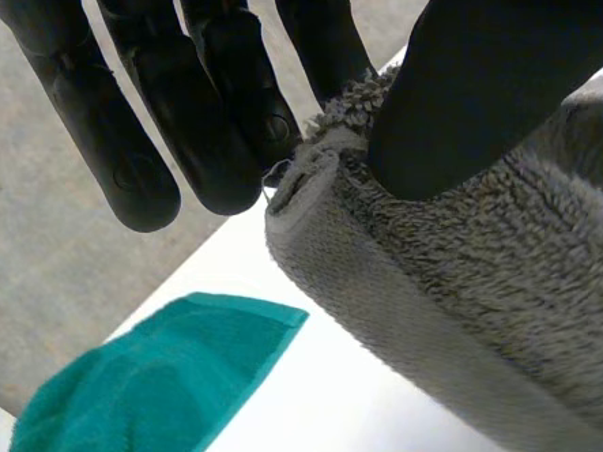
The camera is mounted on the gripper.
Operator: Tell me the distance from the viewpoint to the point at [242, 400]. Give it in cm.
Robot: ~37.6 centimetres
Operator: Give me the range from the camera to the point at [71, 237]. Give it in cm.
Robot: ~64.0 centimetres
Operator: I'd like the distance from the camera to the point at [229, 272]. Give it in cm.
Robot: ~56.7 centimetres
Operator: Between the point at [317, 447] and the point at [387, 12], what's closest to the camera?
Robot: the point at [317, 447]
